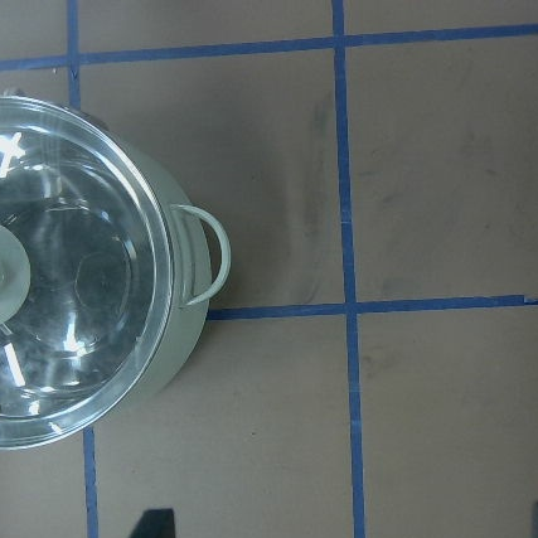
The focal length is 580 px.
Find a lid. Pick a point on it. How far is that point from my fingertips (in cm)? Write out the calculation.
Where the fingertips would meet: pixel (349, 517), depth ≈ 16.0 cm
Lid: pixel (63, 291), depth ≈ 43.6 cm
Ahead = object depth − fingertip depth = 43.6 − 16.0 = 27.6 cm
Right of the fingertips ≈ -19.5 cm
Down from the fingertips ≈ -6.5 cm
Straight-line distance = √(ahead² + right² + down²) = √(27.6² + (-19.5)² + (-6.5)²) = 34.4 cm
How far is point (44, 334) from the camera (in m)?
0.425
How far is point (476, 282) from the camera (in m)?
0.518
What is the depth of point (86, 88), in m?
0.528
